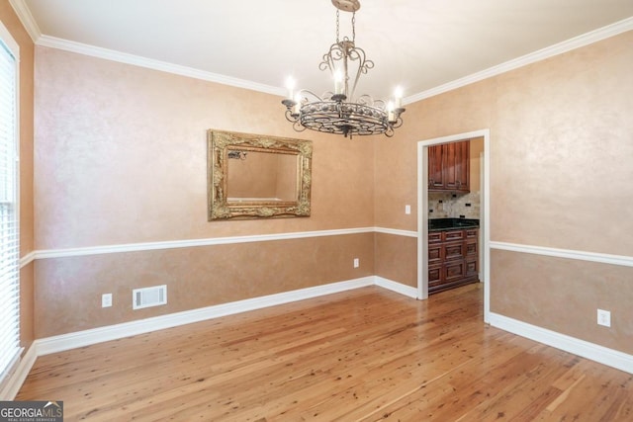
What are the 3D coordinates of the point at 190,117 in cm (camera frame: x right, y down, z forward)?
(-134, -100, 330)

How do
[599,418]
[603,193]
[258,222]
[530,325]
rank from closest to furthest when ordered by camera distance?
[599,418]
[603,193]
[530,325]
[258,222]

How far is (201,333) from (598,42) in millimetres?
4386

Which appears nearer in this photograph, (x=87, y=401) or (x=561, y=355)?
(x=87, y=401)

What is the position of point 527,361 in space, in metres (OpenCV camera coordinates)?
(1.75, 1.25, 2.58)

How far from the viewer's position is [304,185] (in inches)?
160

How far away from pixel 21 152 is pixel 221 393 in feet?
7.45

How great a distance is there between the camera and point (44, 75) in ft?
8.68

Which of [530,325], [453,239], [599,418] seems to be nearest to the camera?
[599,418]

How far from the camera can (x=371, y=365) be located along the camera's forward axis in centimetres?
252

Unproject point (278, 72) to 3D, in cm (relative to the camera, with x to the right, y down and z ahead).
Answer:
(-41, -149, 334)

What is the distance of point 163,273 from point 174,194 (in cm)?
83

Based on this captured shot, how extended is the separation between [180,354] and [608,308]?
11.8 feet

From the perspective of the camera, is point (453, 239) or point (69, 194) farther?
point (453, 239)

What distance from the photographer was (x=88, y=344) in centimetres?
283

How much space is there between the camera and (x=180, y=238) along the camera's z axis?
130 inches

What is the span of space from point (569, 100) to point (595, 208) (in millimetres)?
960

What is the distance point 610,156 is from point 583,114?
42 cm

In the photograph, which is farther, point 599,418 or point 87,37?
point 87,37

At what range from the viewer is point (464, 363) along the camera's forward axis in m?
2.54

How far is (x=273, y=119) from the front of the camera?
150 inches

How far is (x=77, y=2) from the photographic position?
220 cm

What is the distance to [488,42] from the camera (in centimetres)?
270
